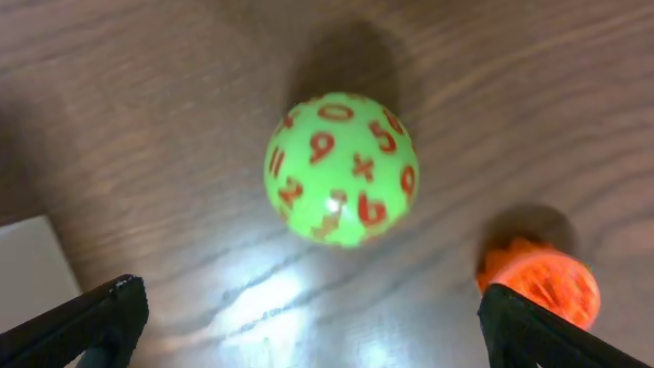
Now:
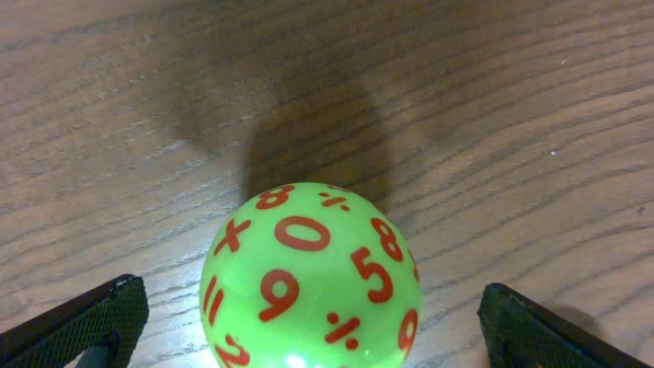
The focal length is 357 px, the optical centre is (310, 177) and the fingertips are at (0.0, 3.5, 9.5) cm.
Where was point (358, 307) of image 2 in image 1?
[372, 153]
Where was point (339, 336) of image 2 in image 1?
[360, 170]
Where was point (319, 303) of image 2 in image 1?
[347, 150]
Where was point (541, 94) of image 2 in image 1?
[512, 33]
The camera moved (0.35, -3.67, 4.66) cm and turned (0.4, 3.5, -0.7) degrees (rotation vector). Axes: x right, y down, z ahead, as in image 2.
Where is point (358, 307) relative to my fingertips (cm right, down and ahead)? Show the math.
In image 1: (372, 153)
Lens distortion: small
Without the rotation = (372, 153) rotated by (-0.4, -3.5, 0.7) degrees = (350, 156)
Parallax in y = 156 - 307 = -151 px
Pixels from centre = 156 - 177 = -21 px
Depth = (focal length · move down - pixels from centre · move ahead) / parallax = (357 · (-3.67) - (-21) · 4.66) / (-151) = (-1310.19 - (-97.86)) / (-151) = -1212.33 / (-151) = 8.0 cm
Right of the camera = (x - centre x) · depth / focal length = (358 - 310) · 8.0 / 357 = 1.1 cm
Down from the camera = (y - centre y) · depth / focal length = (307 - 177) · 8.0 / 357 = 2.9 cm
Offset = (right, down, depth) - fingertips = (1.1, 2.9, 8.0) - (0.0, 3.5, 9.5) = (1.1, -0.6, -1.5) cm
Between the fingers? maybe
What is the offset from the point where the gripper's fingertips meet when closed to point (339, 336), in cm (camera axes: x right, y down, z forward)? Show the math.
In image 1: (360, 170)
Lens distortion: small
Without the rotation = (360, 170) rotated by (-0.4, -3.5, 0.7) degrees = (338, 173)
Parallax in y = 173 - 336 = -163 px
Pixels from centre = 173 - 177 = -4 px
Depth = (focal length · move down - pixels from centre · move ahead) / parallax = (357 · (-3.67) - (-4) · 4.66) / (-163) = (-1310.19 - (-18.64)) / (-163) = -1291.55 / (-163) = 7.9 cm
Right of the camera = (x - centre x) · depth / focal length = (339 - 310) · 7.9 / 357 = 0.6 cm
Down from the camera = (y - centre y) · depth / focal length = (336 - 177) · 7.9 / 357 = 3.5 cm
Offset = (right, down, depth) - fingertips = (0.6, 3.5, 7.9) - (0.0, 3.5, 9.5) = (0.6, 0.0, -1.6) cm
Between the fingers? yes
